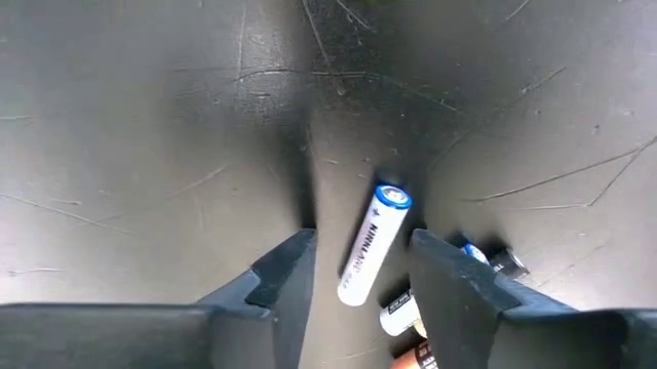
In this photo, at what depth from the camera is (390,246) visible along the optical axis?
109 millimetres

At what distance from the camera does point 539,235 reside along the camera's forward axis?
10.7 cm

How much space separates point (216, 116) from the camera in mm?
85

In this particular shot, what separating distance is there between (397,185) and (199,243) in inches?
2.59

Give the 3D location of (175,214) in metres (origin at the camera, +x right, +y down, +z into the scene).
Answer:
(-0.048, 0.008, 0.101)

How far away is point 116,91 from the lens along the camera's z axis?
82mm

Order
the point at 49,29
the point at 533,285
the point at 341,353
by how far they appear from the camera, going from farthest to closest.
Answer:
the point at 341,353 > the point at 533,285 > the point at 49,29

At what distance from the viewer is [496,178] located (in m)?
0.095

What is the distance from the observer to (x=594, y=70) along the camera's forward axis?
79 mm

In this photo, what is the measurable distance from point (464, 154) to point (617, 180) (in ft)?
0.156

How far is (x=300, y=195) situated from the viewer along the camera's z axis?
0.322 feet

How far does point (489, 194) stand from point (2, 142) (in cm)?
13.6

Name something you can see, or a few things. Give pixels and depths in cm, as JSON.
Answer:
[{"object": "white battery", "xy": [372, 246], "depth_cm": 10.2}]

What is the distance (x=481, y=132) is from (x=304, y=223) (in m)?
0.057

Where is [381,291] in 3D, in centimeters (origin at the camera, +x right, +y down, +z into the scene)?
(1.8, 3.8, 12.0)

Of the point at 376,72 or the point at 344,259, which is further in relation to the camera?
the point at 344,259

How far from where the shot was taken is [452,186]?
0.316 ft
